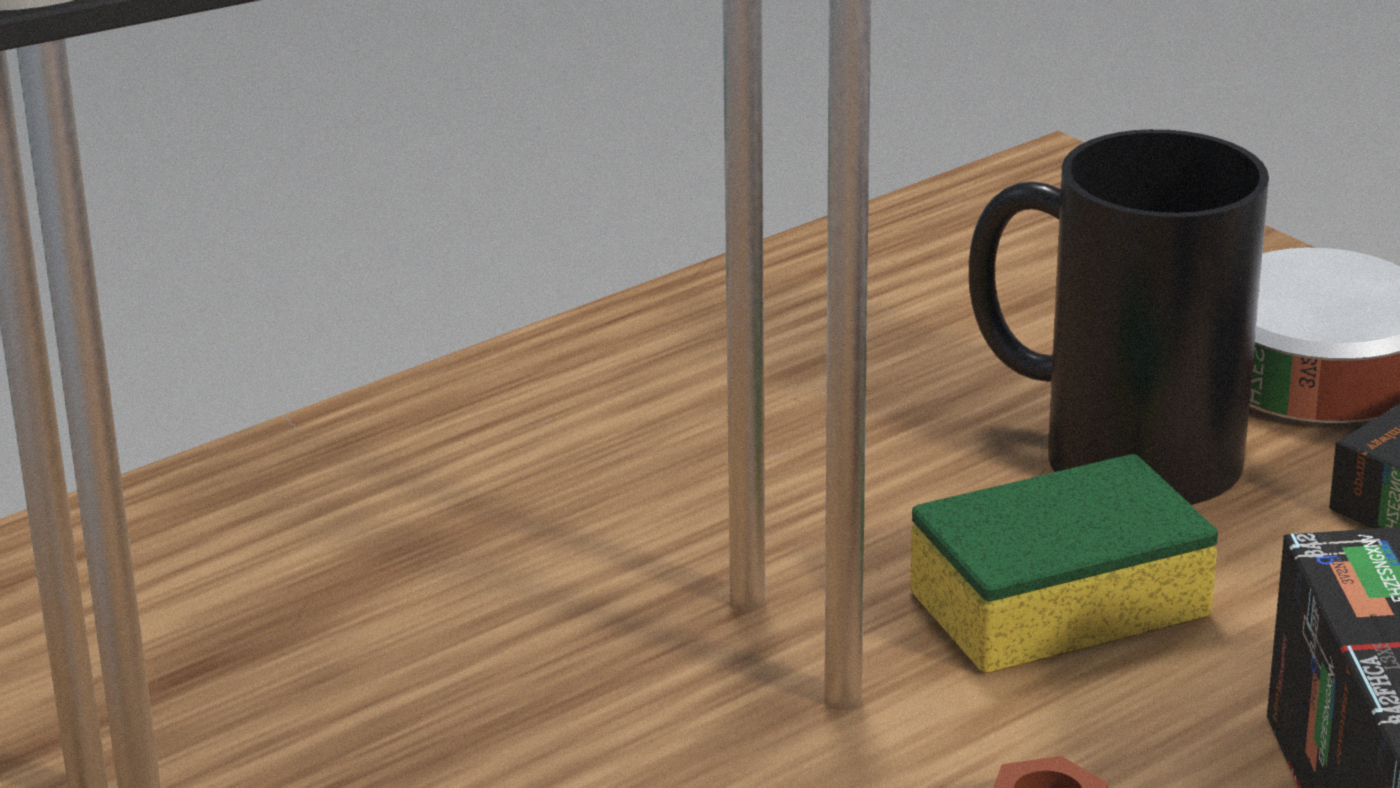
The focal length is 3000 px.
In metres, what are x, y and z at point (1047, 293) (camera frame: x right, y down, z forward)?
(0.139, -0.040, 1.197)

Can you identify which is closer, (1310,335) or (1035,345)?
(1310,335)

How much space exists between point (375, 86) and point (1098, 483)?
2.68 metres

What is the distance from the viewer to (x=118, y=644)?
813mm

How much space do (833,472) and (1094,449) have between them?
0.17 meters

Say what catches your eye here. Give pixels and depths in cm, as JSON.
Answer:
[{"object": "mug", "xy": [1143, 303], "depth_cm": 101.6}]

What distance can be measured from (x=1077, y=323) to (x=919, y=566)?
0.11 metres

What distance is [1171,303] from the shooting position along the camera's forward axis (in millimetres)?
1014

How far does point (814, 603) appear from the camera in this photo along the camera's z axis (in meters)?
1.00

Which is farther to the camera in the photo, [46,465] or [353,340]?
[353,340]

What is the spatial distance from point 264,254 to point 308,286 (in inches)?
3.72

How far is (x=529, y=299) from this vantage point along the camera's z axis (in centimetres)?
311.7

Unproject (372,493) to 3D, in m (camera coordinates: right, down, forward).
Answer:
(-0.117, 0.035, 1.071)

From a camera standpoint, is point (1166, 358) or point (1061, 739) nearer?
point (1061, 739)

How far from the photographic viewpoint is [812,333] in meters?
1.17

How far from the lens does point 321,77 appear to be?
11.914 feet

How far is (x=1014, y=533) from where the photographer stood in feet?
3.20

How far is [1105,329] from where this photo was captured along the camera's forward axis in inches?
40.43
